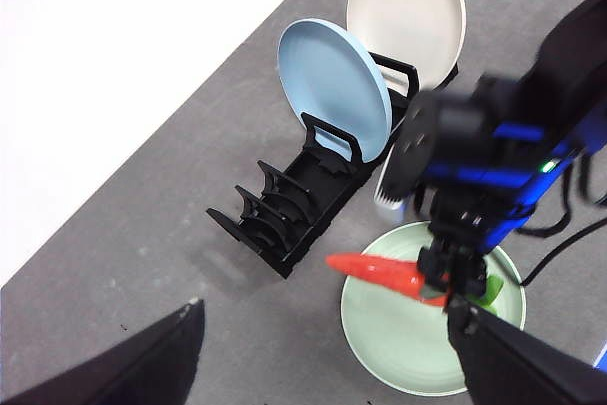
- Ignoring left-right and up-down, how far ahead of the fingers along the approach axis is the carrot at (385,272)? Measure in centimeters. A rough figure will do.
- Approx. 26 cm
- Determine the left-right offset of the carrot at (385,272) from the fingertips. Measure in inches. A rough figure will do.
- 2 in right
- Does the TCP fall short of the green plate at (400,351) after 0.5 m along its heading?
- Nope
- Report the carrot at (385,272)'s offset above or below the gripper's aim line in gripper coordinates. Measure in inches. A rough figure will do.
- 5 in down
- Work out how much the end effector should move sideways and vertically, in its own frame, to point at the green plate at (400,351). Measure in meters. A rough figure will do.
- 0.08 m right and 0.25 m down
